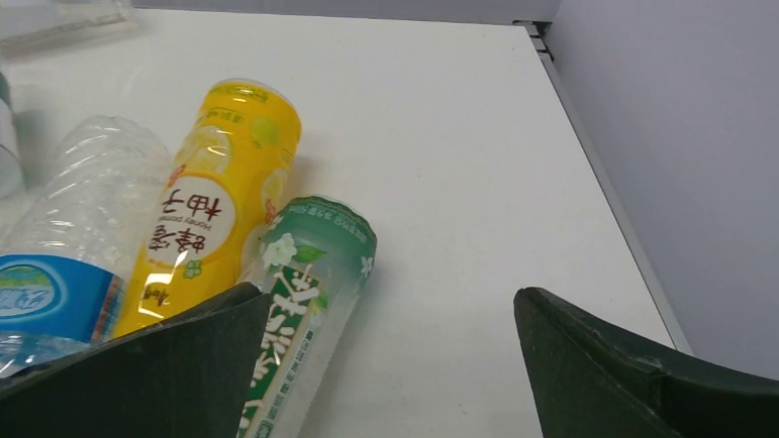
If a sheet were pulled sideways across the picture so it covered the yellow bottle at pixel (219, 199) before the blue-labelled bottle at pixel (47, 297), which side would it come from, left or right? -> right
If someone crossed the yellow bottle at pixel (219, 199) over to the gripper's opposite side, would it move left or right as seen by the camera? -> right
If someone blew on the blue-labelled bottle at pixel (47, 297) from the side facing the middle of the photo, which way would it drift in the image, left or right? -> left
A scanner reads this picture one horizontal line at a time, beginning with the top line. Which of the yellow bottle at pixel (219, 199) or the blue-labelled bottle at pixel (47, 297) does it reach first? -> the yellow bottle
